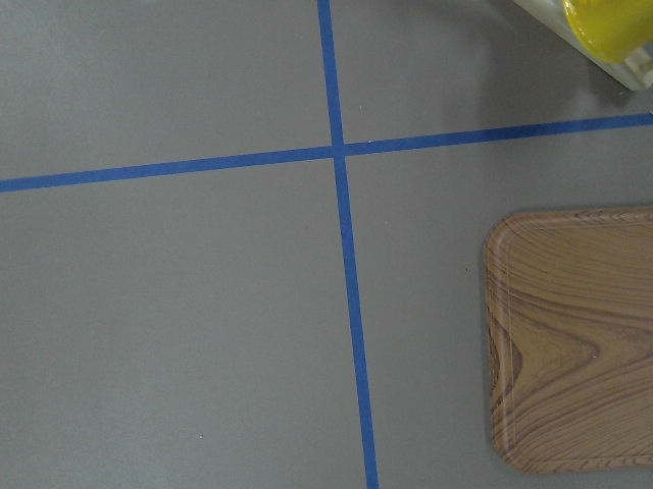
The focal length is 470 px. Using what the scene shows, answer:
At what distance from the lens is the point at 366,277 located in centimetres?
41.0

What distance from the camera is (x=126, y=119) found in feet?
1.34

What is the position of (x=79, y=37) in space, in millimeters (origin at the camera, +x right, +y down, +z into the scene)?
(-214, -181, 408)

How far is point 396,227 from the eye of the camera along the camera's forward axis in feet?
1.34

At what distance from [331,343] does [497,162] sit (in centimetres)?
21.2

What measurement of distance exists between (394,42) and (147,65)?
0.21 metres

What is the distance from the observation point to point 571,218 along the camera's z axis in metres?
0.39

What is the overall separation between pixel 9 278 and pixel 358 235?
310 millimetres

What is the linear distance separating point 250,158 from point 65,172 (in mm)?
162

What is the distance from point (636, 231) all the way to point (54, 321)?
50.4cm

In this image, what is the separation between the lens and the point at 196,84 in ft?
1.33

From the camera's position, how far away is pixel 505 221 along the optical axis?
15.68 inches

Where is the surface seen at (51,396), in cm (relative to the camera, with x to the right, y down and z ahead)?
(-24.5, 13.4, 42.0)

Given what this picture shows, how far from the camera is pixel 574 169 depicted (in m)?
0.40

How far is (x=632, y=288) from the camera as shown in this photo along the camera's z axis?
39.3 cm

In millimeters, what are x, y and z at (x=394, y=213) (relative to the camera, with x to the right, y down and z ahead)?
(58, -29, 408)

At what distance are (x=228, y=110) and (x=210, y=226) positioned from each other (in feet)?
0.33

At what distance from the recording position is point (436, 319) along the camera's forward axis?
410mm
